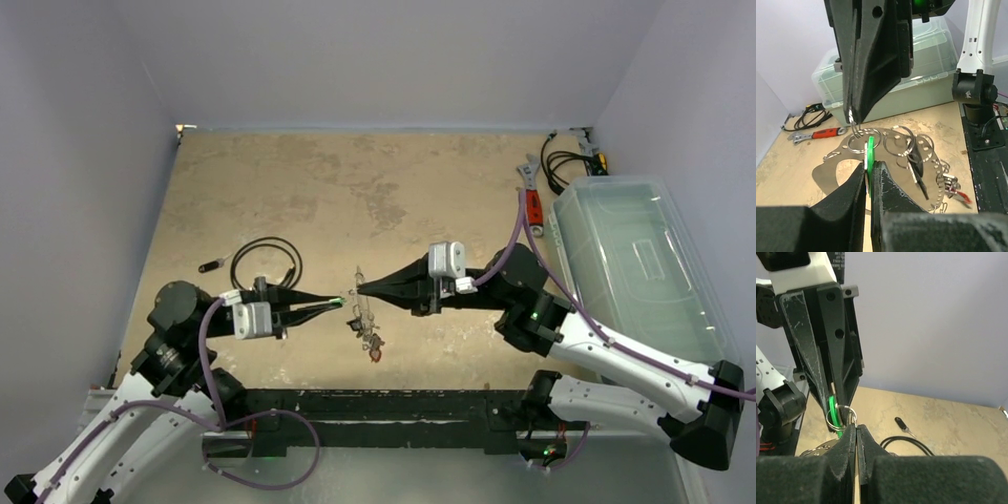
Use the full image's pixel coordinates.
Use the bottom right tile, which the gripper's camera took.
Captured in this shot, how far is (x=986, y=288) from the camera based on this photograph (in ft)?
2.231

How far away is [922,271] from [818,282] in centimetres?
50.3

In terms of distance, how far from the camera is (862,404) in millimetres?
713

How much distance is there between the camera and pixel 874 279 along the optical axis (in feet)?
2.062

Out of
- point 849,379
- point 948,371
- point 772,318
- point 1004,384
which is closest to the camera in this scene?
point 849,379

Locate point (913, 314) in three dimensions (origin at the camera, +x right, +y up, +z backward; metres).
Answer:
(0.093, 0.191, -0.698)

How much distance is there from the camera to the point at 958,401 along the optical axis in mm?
911

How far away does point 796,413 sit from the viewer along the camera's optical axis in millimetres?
449

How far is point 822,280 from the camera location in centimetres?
20.3

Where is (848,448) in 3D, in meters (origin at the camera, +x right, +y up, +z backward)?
(-0.014, -0.030, -0.095)

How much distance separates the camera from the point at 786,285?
19.7 cm

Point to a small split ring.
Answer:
[839, 416]

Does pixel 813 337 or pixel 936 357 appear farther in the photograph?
pixel 936 357

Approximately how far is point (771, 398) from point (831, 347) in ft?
0.934

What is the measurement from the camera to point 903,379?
825 mm

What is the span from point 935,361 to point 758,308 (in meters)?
0.601

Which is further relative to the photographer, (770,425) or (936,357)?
(936,357)

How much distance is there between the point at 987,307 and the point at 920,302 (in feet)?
0.681
